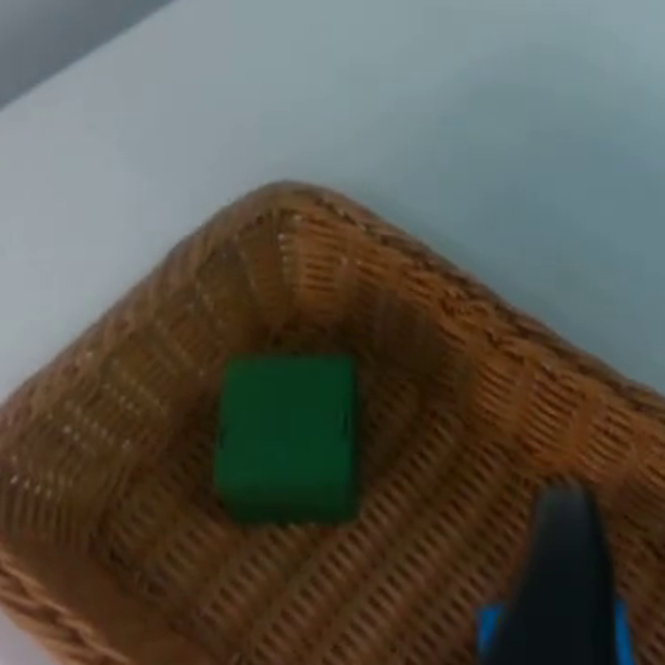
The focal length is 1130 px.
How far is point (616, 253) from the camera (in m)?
0.536
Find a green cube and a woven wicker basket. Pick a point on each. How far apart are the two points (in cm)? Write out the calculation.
Green cube: pixel (285, 462), depth ≈ 40.6 cm
Woven wicker basket: pixel (84, 516), depth ≈ 43.9 cm
Difference in the image plane ≈ 8.7 cm
Depth difference = 43.9 - 40.6 = 3.3 cm
Total distance = √(difference in the image plane² + depth difference²) = √(8.7² + 3.3²) = 9.3 cm
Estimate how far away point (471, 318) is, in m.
0.444
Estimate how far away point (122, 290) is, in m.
0.514
